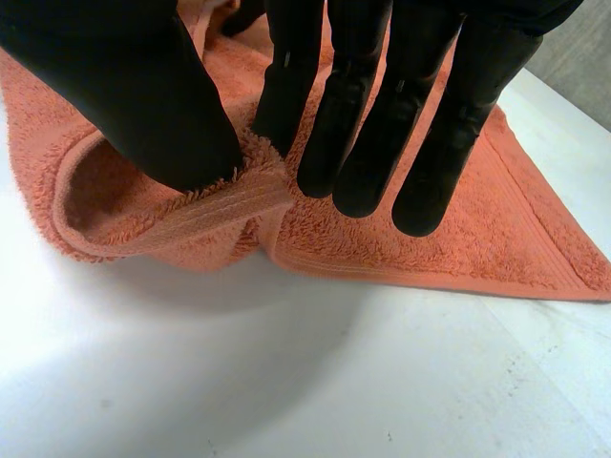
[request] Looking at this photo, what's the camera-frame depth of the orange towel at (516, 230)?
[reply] Judging by eye, the orange towel at (516, 230) is 25.7 centimeters from the camera.
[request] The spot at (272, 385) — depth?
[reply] The spot at (272, 385) has a depth from the camera of 14.1 centimeters.
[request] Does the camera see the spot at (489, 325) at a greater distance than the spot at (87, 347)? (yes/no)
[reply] Yes
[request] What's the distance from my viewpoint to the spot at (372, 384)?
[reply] Along the camera's viewing axis, the spot at (372, 384) is 15.4 centimeters out.
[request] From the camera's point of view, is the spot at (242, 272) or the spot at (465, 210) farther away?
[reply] Between the spot at (465, 210) and the spot at (242, 272), the object deeper in the scene is the spot at (465, 210).
